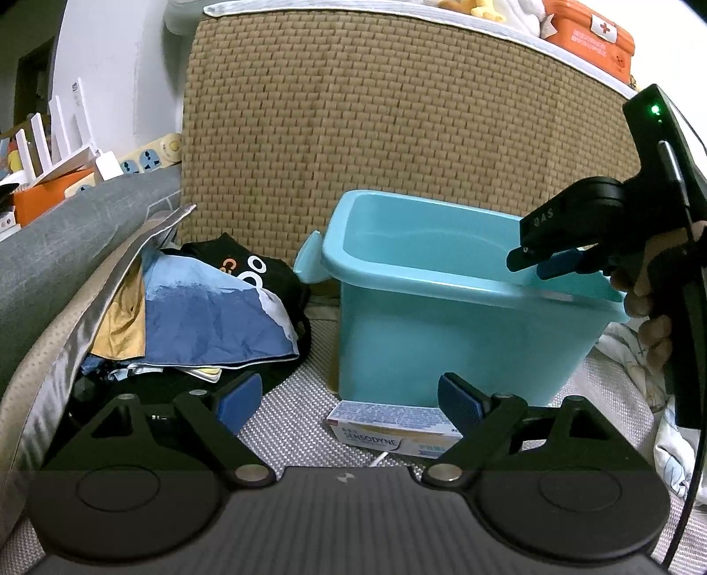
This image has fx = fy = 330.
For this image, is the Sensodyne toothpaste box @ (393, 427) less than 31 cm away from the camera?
yes
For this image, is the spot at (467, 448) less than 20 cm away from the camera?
yes
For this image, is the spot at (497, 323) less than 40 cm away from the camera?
yes
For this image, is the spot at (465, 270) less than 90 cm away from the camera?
yes
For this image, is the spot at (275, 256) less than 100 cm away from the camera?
yes
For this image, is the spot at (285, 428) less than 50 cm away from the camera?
yes
